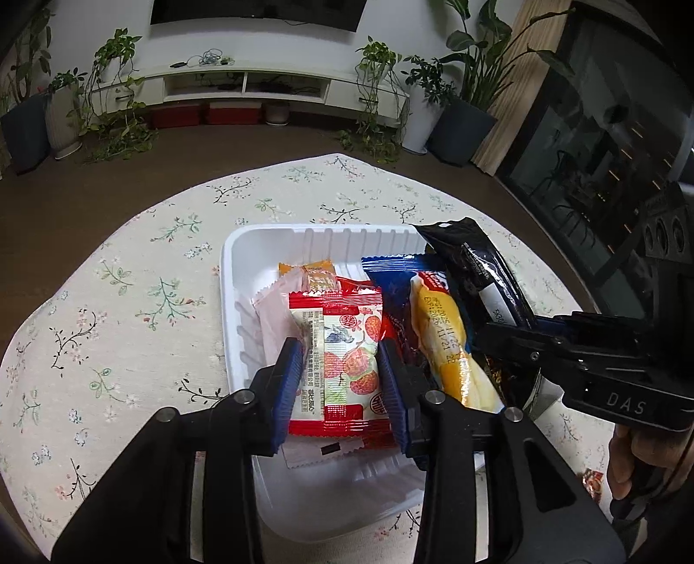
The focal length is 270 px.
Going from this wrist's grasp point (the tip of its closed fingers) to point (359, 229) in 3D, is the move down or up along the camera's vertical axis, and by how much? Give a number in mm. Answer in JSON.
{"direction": "up", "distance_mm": 78}

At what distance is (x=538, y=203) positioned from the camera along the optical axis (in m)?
2.05

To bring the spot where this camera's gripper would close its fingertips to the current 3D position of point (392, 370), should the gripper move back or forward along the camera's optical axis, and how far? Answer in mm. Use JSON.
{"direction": "back", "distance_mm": 34}

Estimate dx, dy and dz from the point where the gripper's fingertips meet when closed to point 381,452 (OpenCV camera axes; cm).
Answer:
(2.6, 6.9, 0.9)

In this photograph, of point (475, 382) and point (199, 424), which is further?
point (475, 382)

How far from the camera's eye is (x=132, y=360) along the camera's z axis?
5.17 inches

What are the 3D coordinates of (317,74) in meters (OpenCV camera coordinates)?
(-0.132, -1.261, 1.289)

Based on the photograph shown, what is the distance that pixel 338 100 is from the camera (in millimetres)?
1457

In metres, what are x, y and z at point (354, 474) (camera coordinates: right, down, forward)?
(0.009, 0.113, 0.129)

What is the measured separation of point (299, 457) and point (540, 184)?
2.94 meters

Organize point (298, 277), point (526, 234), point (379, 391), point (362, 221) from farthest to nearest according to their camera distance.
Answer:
point (526, 234) → point (362, 221) → point (298, 277) → point (379, 391)

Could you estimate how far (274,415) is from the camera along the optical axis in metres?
0.07

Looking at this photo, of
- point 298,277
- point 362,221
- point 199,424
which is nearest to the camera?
point 199,424

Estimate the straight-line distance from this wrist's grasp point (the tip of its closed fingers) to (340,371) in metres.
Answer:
0.01

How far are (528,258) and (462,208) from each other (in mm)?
133

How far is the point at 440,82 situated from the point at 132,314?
7.072 feet

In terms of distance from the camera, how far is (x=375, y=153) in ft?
5.15

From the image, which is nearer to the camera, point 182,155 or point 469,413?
point 469,413

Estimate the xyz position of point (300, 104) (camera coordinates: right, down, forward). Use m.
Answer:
(-0.266, -1.224, 1.562)

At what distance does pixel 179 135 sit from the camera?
1301 mm

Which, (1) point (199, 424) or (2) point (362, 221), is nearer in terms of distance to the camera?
(1) point (199, 424)

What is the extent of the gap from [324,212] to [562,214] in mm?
2717

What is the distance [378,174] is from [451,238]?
0.23 m

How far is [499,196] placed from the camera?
193.4 centimetres

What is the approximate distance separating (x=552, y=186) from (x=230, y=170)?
2.73 metres

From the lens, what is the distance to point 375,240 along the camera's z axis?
228 mm

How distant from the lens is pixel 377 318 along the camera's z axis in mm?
128
